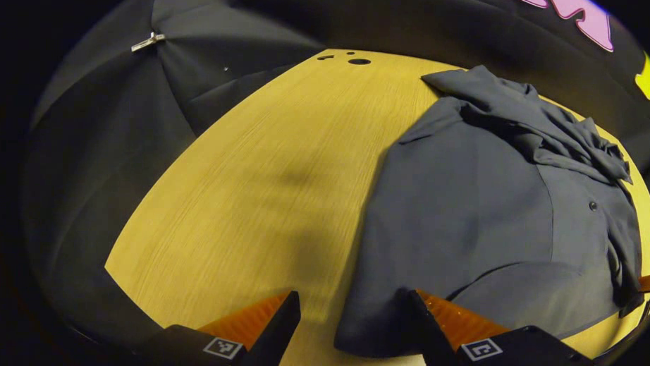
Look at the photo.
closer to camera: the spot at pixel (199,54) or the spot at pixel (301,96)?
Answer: the spot at pixel (301,96)
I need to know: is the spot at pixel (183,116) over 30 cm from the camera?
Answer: yep
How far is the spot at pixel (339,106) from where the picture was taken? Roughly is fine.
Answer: 33 cm
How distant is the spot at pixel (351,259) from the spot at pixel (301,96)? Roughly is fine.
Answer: 31 cm
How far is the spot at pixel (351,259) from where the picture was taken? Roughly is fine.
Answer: 16 cm
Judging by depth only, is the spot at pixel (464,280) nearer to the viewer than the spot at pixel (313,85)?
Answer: yep
